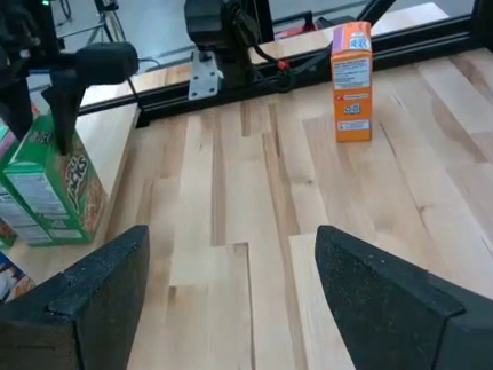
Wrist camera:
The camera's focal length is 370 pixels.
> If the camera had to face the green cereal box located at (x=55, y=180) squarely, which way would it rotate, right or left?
left
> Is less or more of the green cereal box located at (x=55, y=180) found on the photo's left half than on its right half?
more
